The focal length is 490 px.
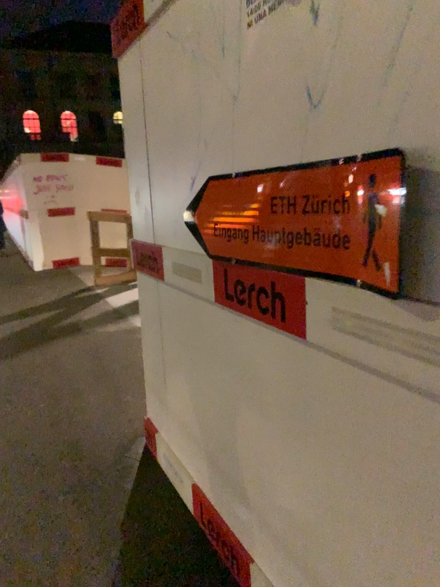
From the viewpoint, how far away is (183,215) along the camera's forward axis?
166cm

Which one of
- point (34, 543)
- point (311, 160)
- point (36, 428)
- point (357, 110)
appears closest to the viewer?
point (357, 110)

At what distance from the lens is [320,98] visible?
1.00m

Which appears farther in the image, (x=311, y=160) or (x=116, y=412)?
(x=116, y=412)

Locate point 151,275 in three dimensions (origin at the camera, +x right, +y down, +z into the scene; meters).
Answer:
(-0.30, -0.05, 2.18)

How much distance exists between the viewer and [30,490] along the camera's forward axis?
2.31 metres

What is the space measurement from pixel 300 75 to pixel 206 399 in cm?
116

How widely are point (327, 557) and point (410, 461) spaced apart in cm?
46

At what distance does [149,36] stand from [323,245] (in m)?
1.28

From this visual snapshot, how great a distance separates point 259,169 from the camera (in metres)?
1.25

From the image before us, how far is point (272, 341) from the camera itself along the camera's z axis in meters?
1.31

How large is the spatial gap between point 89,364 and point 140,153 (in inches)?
90.5

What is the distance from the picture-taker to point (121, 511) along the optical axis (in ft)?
6.93

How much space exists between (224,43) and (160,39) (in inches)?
22.4

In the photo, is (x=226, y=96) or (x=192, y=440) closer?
(x=226, y=96)

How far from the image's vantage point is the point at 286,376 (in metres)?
1.26

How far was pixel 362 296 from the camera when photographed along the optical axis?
0.93 metres

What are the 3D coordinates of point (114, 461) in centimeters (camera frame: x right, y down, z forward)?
(-53, 89, 251)

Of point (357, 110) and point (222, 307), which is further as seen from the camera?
point (222, 307)

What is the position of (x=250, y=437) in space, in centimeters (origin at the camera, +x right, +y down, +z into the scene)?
(9, 46, 150)

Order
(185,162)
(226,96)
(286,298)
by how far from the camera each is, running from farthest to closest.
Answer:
(185,162)
(226,96)
(286,298)

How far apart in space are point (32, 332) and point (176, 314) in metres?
3.46

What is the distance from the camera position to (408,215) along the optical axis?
2.66ft
